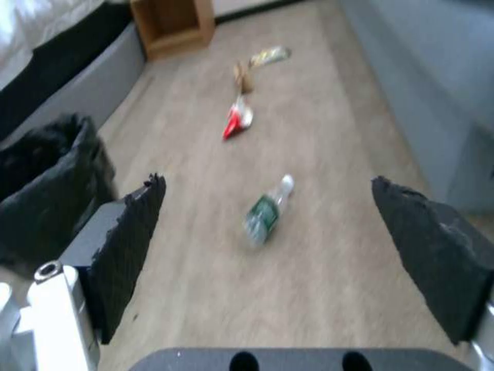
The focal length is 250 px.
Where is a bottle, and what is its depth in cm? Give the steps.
Position in the image: (261, 219)
Edge pixels: (249, 237), (290, 175)
Span in the image = √((290 − 249)² + (237 − 175)²) = 74 px
True span ≈ 17.7 cm
Distance from the camera = focal length × true span / span in the image = 250 × 17.7 / 74 = 59.8 cm
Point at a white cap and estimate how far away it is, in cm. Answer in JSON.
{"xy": [287, 182], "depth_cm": 64.6}
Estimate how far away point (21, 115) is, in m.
0.903
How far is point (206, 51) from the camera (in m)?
1.499
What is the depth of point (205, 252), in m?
0.614
